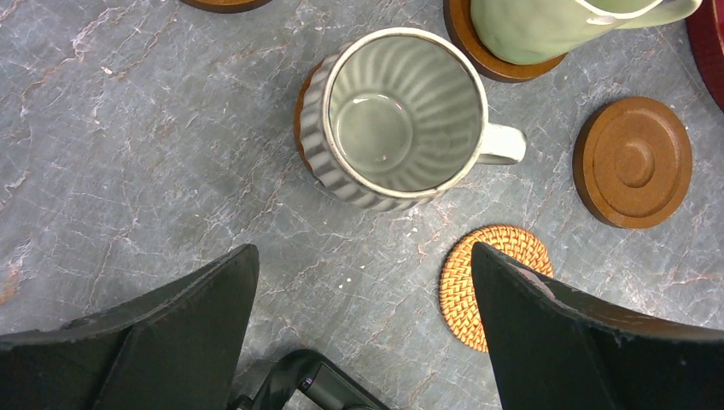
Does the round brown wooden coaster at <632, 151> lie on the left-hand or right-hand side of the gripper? Right.
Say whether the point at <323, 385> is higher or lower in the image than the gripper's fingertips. Lower.
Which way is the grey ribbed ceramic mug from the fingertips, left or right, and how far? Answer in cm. 2.4 centimetres right.
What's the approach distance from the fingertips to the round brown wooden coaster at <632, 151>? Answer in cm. Approximately 14.8 centimetres.
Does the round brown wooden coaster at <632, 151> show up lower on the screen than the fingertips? No.
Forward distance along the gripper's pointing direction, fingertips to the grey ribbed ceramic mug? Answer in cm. Approximately 12.3 centimetres.
